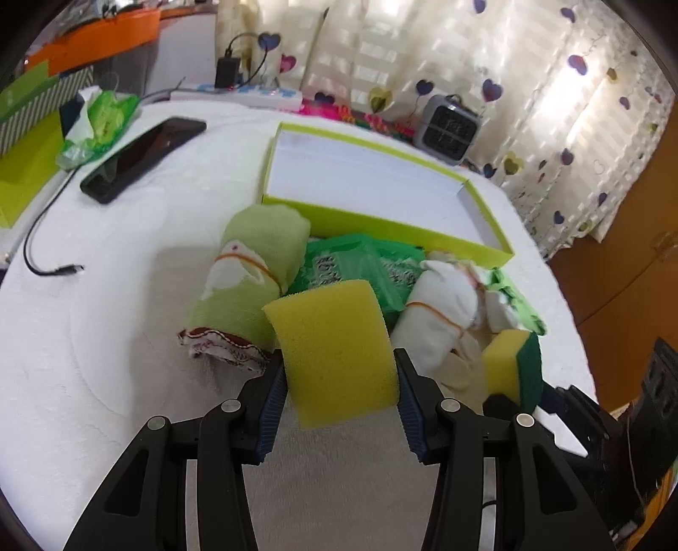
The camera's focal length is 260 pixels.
Find the depth of the yellow foam sponge at pixel (335, 343). (Unit: metres)
approximately 0.105 meters
Measure the straight-line distance from the yellow foam sponge at pixel (335, 343) to pixel (248, 412). (Unit: metres)
approximately 0.045 meters
By what amount is the lime-green cardboard tray at pixel (424, 231) deeper than pixel (154, 295)? (Unit: metres)
approximately 0.068 meters
depth of pixel (501, 416)
(Unit: metres)
approximately 0.118 meters
Is pixel (165, 279) more remote from the camera than pixel (248, 412)? True or false?
true
Please report the distance between the lens and pixel (310, 253). (Unit: metres)
approximately 0.190 meters
quick check: pixel (163, 143) or pixel (179, 277) closer to cam?
pixel (179, 277)
